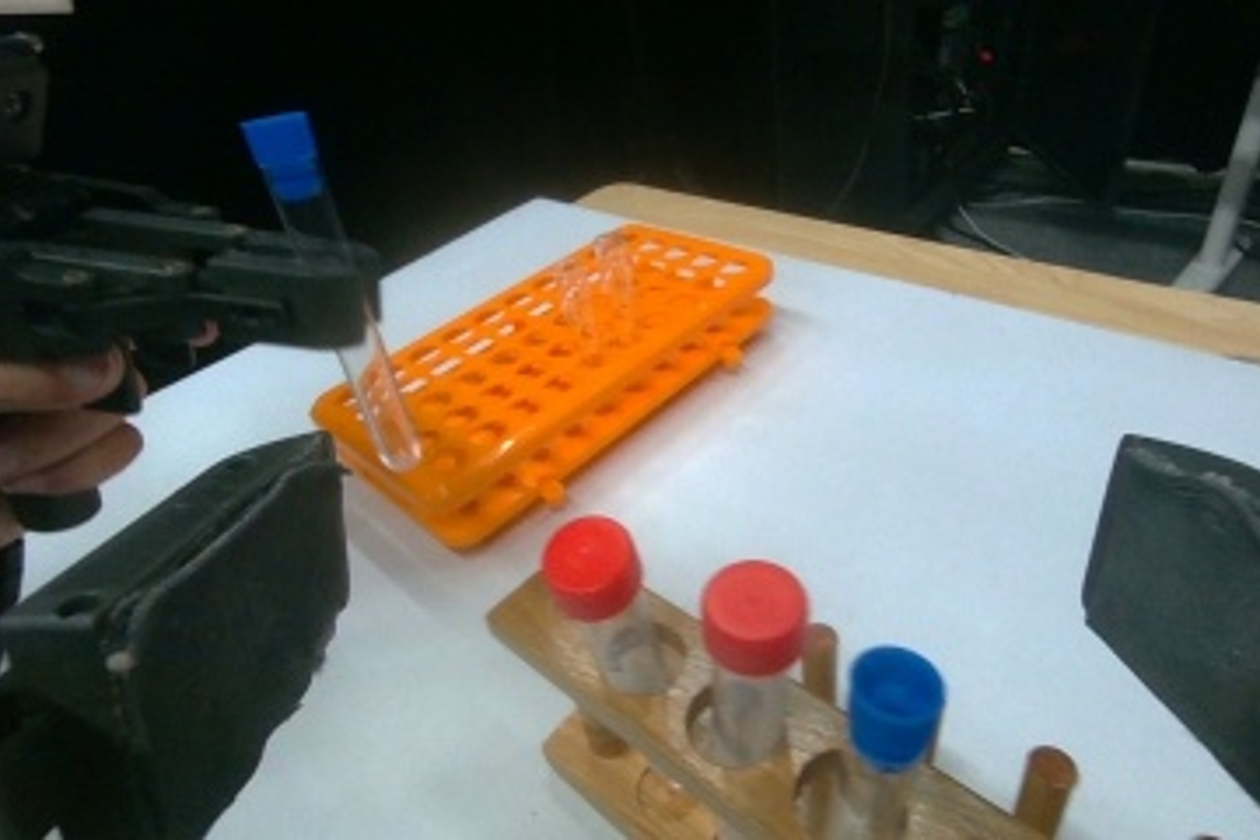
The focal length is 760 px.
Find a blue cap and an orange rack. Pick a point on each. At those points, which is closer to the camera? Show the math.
Blue cap: at (897, 691), depth ≈ 13.4 cm
Orange rack: at (526, 393), depth ≈ 36.7 cm
Compare the depths: 13.4 < 36.7
Closer to the camera: blue cap
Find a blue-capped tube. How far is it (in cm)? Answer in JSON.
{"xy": [278, 134], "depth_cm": 19.7}
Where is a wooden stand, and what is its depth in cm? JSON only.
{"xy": [593, 750], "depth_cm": 25.0}
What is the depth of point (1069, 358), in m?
0.396
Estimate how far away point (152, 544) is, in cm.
6.5
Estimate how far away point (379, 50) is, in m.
1.182
